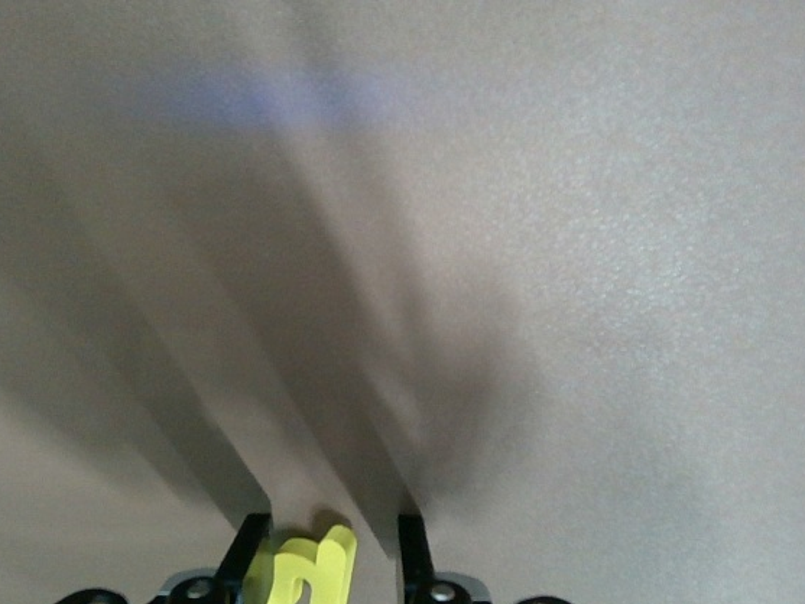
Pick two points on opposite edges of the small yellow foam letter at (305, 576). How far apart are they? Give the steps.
True size ≈ 2.1 cm
Opposite edges: (275, 571), (348, 583)
Size in the image = sqrt((348 - 275)^2 + (583 - 571)^2) = 74 px
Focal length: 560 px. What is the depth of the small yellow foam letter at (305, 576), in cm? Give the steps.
Depth = focal length * true size / size in the image = 560 * 2.1 / 74 = 15.9 cm
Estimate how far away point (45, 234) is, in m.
0.126
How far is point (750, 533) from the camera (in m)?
0.143
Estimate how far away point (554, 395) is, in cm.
13.1
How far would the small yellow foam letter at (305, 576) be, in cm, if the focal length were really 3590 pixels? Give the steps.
Depth = focal length * true size / size in the image = 3590 * 2.1 / 74 = 101.9 cm
